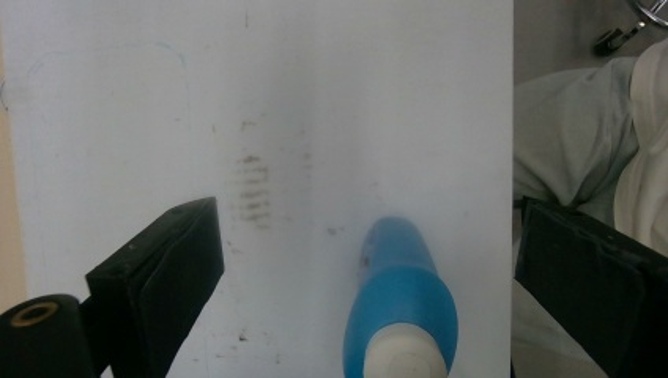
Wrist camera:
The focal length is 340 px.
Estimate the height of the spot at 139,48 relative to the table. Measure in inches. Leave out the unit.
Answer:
0.0
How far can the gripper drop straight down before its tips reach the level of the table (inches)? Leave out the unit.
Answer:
8.1
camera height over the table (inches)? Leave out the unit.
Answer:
12.6
